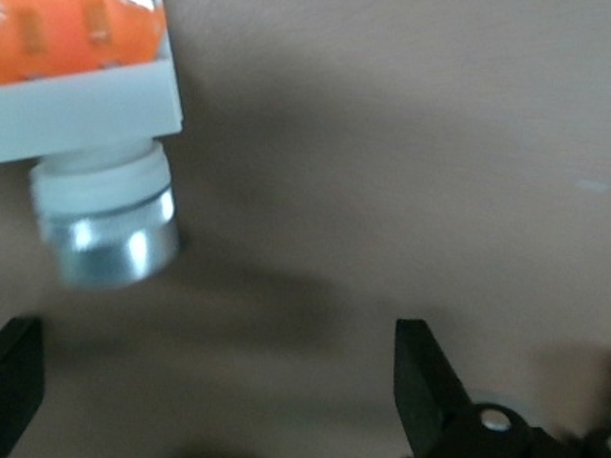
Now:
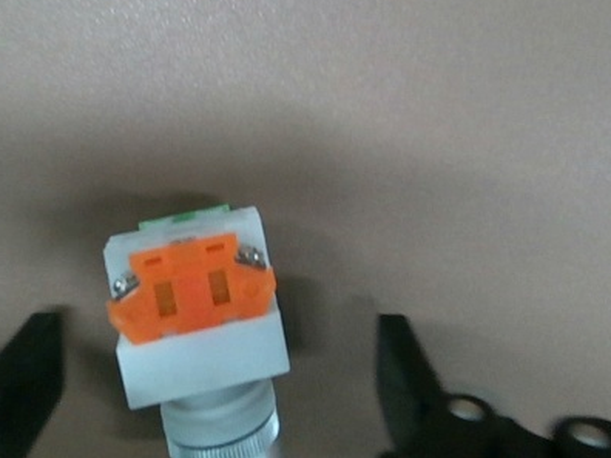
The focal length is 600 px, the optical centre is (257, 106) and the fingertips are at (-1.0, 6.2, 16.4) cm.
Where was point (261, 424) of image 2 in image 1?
[149, 199]
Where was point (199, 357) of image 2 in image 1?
[70, 103]
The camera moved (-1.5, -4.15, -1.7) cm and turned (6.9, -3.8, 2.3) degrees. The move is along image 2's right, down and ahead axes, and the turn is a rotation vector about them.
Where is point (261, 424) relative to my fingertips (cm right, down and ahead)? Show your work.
In image 1: (149, 199)
Lens distortion: small
Corrected for the turn = (149, 199) rotated by (-6.9, 3.8, -2.3) degrees = (193, 277)
Parallax in y = 277 - 424 = -147 px
Pixels from centre = 277 - 106 = 171 px
Depth = (focal length * move down - pixels from centre * move ahead) / parallax = (600 * (-4.15) - 171 * (-1.7)) / (-147) = (-2490 - (-290.7)) / (-147) = -2199.3 / (-147) = 15.0 cm
Right of the camera = (x - centre x) * depth / focal length = (261 - 257) * 15.0 / 600 = 0.1 cm
Down from the camera = (y - centre y) * depth / focal length = (424 - 106) * 15.0 / 600 = 8.0 cm
Offset = (right, down, depth) - fingertips = (0.1, 8.0, 15.0) - (-1.0, 6.2, 16.4) = (1.1, 1.8, -1.4) cm
Is that point where the fingertips would close? maybe
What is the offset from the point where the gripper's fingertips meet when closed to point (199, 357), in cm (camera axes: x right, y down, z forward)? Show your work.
In image 1: (70, 103)
Lens distortion: small
Corrected for the turn = (70, 103) rotated by (-6.9, 3.8, -2.3) degrees = (113, 182)
Parallax in y = 182 - 357 = -175 px
Pixels from centre = 182 - 106 = 76 px
Depth = (focal length * move down - pixels from centre * move ahead) / parallax = (600 * (-4.15) - 76 * (-1.7)) / (-175) = (-2490 - (-129.2)) / (-175) = -2360.8 / (-175) = 13.5 cm
Right of the camera = (x - centre x) * depth / focal length = (199 - 257) * 13.5 / 600 = -1.3 cm
Down from the camera = (y - centre y) * depth / focal length = (357 - 106) * 13.5 / 600 = 5.6 cm
Offset = (right, down, depth) - fingertips = (-1.3, 5.6, 13.5) - (-1.0, 6.2, 16.4) = (-0.3, -0.6, -2.9) cm
Is that point where the fingertips would close? maybe
